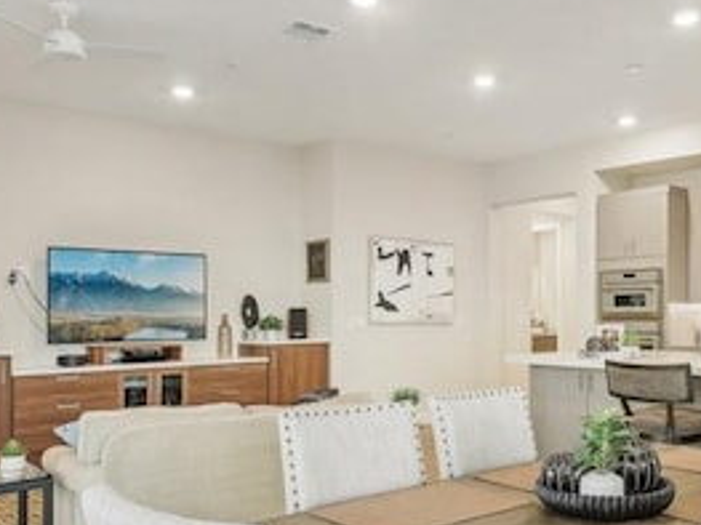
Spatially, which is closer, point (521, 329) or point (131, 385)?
point (131, 385)

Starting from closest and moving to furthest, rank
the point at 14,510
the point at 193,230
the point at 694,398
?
the point at 694,398 < the point at 14,510 < the point at 193,230

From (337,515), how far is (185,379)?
5098mm

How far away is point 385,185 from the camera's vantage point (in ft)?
26.8

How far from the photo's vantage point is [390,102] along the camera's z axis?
21.2 ft

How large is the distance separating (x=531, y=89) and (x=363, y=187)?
242cm

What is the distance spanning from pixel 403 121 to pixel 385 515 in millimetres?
5428

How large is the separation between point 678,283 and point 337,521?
6041 mm

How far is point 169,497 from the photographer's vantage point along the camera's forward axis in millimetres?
3445

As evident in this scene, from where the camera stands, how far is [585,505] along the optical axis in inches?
73.6

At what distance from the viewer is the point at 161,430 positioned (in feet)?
11.3

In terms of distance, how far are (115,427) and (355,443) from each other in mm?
1749

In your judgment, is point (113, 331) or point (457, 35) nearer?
point (457, 35)

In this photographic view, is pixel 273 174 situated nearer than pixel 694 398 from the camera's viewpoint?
No

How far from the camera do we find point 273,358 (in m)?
7.48

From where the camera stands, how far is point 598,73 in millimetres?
5571

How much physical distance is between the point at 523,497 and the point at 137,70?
4579mm

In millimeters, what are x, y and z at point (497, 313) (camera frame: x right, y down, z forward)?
(1664, 576, 8896)

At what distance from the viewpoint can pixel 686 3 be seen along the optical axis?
4.27 meters

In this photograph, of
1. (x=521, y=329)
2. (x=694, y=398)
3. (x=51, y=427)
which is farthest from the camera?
(x=521, y=329)

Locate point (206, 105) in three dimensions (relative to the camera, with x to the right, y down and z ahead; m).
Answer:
(-1.13, -1.25, 6.72)

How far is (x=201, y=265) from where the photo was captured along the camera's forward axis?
24.9 ft

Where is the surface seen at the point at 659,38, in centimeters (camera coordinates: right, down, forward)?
(189, -135, 482)
